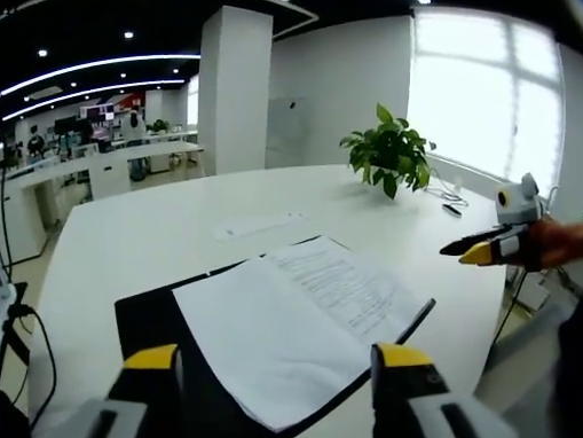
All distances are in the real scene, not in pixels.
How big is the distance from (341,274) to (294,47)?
388.8 cm

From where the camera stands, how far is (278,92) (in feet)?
11.567

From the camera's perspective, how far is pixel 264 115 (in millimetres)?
2955

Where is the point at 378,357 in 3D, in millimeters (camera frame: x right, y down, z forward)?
(40, 60, 90)

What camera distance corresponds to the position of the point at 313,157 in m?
3.300

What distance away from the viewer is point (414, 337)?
0.309 m

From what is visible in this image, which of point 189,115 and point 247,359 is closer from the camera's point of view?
point 247,359

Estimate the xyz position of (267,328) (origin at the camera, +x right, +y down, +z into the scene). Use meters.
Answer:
(-0.033, 0.154, 0.314)

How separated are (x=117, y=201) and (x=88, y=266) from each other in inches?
18.65

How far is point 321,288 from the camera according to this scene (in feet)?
1.312

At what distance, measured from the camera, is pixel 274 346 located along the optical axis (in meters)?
0.284

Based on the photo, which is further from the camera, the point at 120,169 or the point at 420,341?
the point at 120,169

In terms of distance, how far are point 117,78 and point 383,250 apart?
7454 mm

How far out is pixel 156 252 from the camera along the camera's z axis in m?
0.470

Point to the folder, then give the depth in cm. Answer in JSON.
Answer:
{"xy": [285, 317], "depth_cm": 33.5}

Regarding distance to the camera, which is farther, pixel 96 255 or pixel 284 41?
pixel 284 41

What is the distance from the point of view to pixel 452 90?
1.777m

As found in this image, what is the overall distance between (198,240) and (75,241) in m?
0.388
